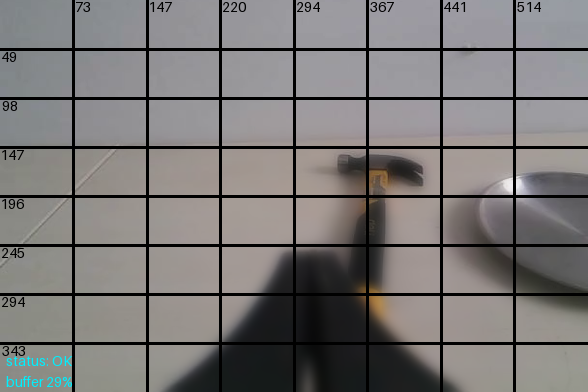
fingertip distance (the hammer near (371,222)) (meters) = 0.34
